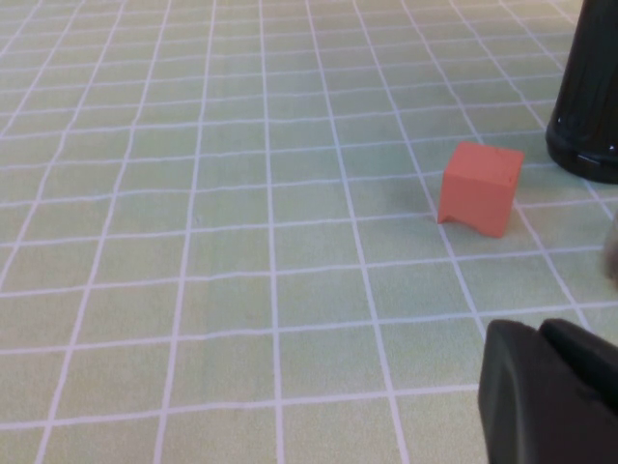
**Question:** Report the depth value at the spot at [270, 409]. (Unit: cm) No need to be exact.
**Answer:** roughly 25cm

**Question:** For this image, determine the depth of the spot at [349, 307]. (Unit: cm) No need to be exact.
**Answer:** roughly 29cm

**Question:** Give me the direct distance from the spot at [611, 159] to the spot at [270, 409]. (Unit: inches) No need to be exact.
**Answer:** roughly 10in

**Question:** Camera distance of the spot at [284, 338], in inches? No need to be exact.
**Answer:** roughly 11in

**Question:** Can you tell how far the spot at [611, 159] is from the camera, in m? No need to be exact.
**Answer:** roughly 0.34m

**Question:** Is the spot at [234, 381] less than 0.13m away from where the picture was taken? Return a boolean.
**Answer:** false

